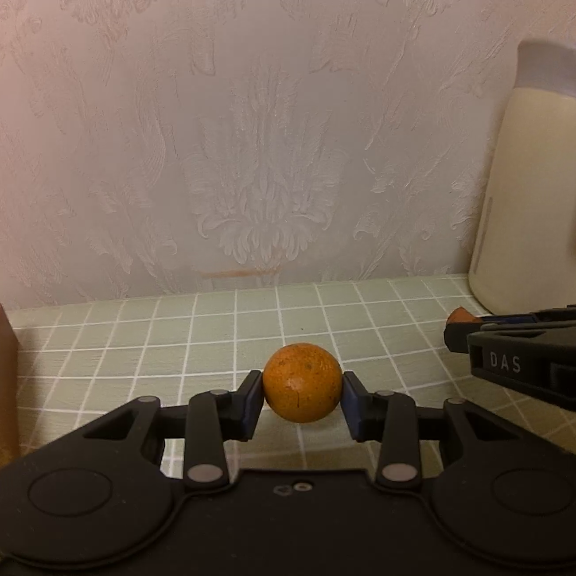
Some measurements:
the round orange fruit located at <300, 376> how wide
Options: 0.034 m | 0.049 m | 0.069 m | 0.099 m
0.034 m
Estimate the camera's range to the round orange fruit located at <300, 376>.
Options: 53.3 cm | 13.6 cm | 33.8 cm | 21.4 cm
13.6 cm
